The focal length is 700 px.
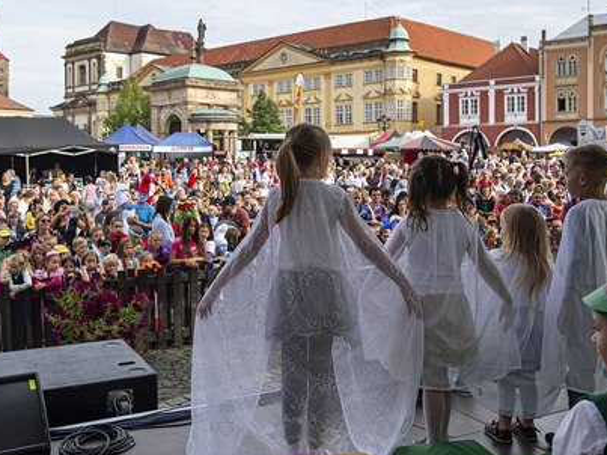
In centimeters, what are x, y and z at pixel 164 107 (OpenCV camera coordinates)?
(-1149, -997, 5847)

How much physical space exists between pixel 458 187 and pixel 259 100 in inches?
2594

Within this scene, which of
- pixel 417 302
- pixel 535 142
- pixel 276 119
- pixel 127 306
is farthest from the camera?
pixel 276 119

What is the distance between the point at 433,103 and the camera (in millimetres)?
70549

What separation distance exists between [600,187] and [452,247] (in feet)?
3.30

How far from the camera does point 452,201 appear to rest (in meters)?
4.07

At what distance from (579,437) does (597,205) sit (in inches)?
92.3

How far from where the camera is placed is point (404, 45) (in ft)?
219

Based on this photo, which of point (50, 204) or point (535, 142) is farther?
point (535, 142)

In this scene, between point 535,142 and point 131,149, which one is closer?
point 131,149

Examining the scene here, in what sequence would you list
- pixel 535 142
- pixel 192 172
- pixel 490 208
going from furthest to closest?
pixel 535 142
pixel 192 172
pixel 490 208

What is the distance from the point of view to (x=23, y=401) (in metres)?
3.93

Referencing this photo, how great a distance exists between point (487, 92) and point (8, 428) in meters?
57.9

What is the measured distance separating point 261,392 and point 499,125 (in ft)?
186

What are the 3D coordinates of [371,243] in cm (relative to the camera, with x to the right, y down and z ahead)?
(36, 8, 374)

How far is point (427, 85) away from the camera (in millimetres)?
70090

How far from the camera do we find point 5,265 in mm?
7557

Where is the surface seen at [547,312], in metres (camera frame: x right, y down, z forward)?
(1.50, 0.52, 4.25)

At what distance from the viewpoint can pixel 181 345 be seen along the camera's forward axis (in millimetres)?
8567

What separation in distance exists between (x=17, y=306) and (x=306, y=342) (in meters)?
4.74

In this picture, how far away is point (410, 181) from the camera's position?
160 inches

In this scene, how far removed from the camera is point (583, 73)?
51.8m

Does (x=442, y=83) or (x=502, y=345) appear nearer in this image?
(x=502, y=345)
